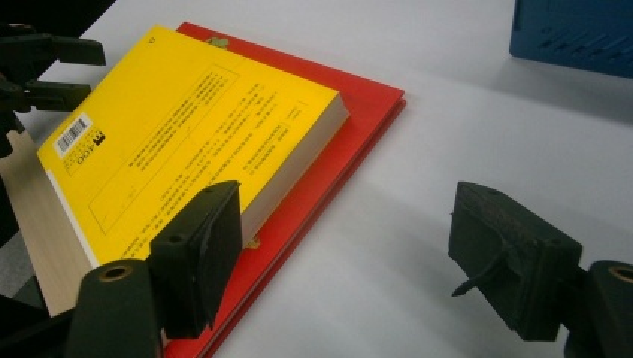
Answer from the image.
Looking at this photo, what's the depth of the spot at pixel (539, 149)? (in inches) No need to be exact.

5

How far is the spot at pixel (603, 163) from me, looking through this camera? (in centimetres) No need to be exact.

12

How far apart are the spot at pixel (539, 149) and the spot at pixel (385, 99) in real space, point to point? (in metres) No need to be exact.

0.07

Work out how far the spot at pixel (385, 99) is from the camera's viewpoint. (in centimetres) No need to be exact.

17

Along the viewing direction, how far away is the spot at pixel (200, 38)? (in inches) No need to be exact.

11

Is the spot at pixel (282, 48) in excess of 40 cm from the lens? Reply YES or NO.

NO

